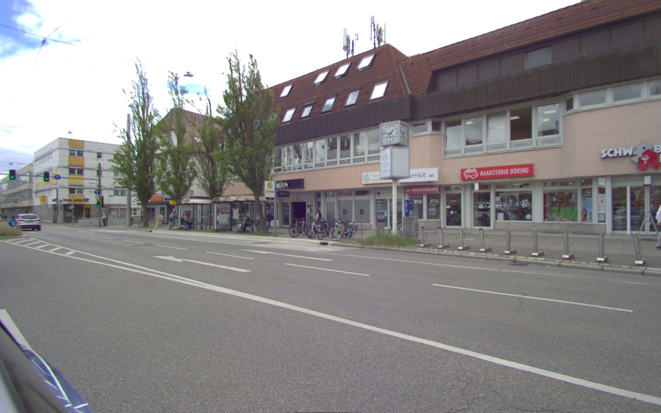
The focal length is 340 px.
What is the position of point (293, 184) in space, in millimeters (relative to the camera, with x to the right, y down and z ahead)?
(-2592, -1645, 28148)

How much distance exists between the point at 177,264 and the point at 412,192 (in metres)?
16.1

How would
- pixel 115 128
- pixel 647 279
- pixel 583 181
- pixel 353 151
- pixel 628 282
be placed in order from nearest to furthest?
pixel 628 282 → pixel 647 279 → pixel 583 181 → pixel 353 151 → pixel 115 128

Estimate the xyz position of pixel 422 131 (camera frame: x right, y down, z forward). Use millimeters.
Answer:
(7038, -5138, 24789)

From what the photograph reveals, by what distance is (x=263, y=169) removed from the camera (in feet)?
76.2

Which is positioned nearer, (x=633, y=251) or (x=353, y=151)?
(x=633, y=251)

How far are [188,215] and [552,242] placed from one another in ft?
91.4

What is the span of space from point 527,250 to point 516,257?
1436 mm

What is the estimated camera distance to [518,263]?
33.8ft

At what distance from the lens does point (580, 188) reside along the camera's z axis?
56.8ft

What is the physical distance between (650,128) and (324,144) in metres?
19.3

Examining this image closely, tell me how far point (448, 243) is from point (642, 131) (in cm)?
977

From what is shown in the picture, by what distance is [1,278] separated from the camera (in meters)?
8.04

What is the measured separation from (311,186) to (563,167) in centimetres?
1632

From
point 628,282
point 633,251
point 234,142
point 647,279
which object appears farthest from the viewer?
point 234,142

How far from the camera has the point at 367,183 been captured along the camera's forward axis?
76.6 feet

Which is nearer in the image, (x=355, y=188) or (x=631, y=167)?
(x=631, y=167)

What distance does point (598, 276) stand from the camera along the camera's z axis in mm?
7620

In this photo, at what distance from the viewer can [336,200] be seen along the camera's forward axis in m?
26.8

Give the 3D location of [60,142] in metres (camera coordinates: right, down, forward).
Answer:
(-47.32, -10.92, 61.40)

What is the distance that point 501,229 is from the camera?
19.7 meters

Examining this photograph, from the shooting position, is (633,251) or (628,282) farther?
(633,251)

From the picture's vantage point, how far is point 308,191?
2842 centimetres
